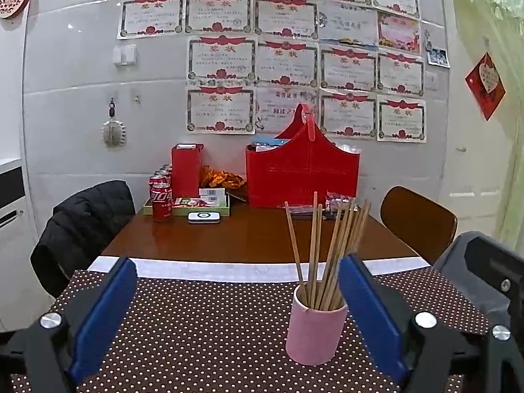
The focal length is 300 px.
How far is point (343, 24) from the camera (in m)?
1.094
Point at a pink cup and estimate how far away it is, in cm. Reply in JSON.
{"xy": [312, 331], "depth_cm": 35.4}
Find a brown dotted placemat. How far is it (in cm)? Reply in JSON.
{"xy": [203, 379], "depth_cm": 34.5}
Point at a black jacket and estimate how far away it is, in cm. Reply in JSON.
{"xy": [82, 226], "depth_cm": 75.1}
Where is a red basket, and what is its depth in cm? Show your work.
Pixel: (304, 165)
Edge pixels: (246, 158), (346, 151)
Size in pixels = sqrt((346 - 246)^2 + (158 - 151)^2) = 100 px
Actual size ≈ 36.5 cm
Distance = focal length * actual size / size in pixels = 300 * 36.5 / 100 = 109.5 cm
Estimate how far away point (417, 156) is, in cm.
123.9
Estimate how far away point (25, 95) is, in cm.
112.3
